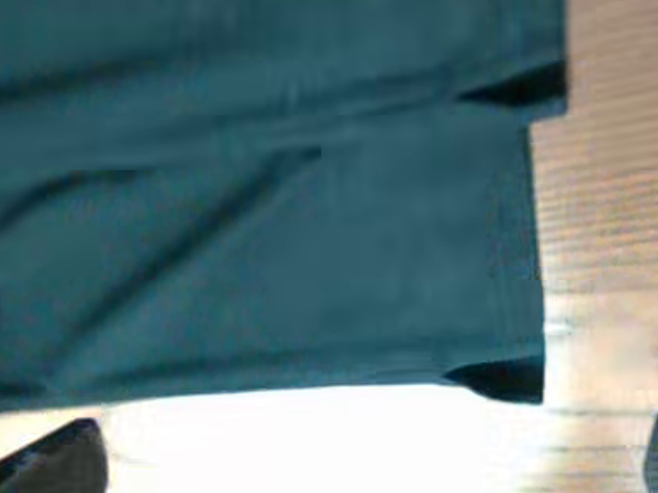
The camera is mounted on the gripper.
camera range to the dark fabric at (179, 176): 26.4 cm.
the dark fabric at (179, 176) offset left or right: 9.2 cm left.
